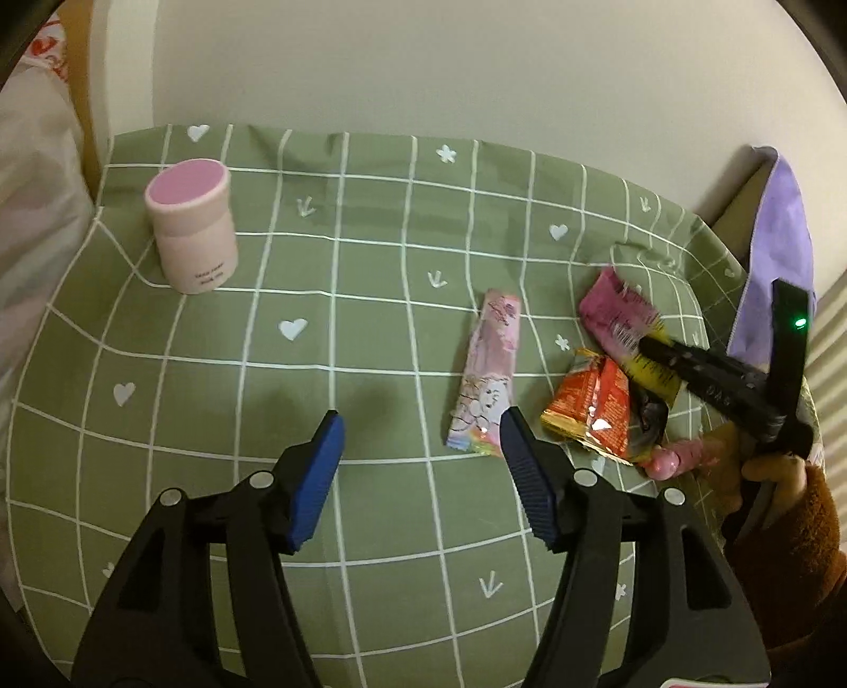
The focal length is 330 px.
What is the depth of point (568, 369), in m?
0.24
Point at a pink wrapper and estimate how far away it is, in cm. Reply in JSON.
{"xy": [490, 371], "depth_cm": 19.7}
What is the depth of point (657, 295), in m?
0.27
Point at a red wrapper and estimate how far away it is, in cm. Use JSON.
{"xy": [593, 408], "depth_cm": 18.4}
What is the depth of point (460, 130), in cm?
20.9
